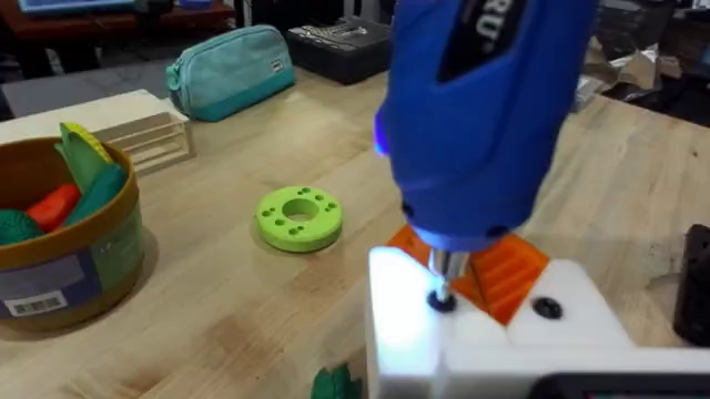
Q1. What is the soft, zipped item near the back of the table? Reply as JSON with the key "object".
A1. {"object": "pouch"}

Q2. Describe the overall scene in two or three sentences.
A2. A light wooden table holds several objects, including a round container of colourful items on the left and a zipped pouch toward the back. A blue tool with a metal tip reaches down in front of the camera, touching a white part that has dark screws in it. The background is cluttered with boxes and other items.

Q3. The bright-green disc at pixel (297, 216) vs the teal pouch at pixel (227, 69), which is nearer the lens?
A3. the bright-green disc

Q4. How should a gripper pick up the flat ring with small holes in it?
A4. Grip it by opposite outer edges.

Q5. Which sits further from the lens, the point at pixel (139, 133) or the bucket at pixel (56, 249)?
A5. the point at pixel (139, 133)

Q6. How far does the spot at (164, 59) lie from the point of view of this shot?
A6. roughly 1.495 meters

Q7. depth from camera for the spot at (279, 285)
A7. roughly 0.362 meters

